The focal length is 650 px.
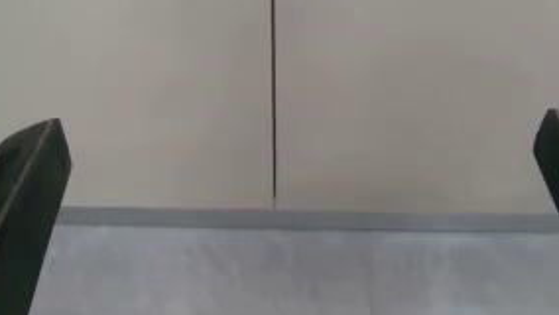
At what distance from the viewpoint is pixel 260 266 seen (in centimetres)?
80.7

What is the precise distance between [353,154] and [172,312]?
0.953ft

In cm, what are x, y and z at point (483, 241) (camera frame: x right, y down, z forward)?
(26.5, 10.9, 84.3)

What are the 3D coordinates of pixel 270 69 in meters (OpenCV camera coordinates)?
(-0.009, -0.082, 0.599)

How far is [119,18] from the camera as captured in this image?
55.4 centimetres

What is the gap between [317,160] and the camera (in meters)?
0.694

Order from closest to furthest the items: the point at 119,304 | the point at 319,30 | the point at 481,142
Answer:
the point at 319,30 → the point at 481,142 → the point at 119,304

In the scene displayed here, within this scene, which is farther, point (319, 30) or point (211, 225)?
point (211, 225)

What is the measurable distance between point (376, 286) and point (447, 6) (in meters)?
0.378

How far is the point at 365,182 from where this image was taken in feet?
2.361

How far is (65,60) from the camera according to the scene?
58.6cm

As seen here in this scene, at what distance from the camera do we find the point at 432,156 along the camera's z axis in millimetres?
689

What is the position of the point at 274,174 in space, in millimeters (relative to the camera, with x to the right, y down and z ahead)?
(-7, 18, 710)

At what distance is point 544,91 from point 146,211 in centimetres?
48.8

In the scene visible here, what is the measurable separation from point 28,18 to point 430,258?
21.79 inches

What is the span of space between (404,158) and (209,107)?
8.55 inches

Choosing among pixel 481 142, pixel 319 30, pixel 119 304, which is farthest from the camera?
pixel 119 304

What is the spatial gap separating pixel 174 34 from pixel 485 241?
50.5 cm

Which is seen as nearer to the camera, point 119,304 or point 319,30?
point 319,30

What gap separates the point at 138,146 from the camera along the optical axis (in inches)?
26.59

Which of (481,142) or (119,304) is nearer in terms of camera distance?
(481,142)

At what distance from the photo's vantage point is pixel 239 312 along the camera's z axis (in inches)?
30.15

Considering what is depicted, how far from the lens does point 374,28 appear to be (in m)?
0.566
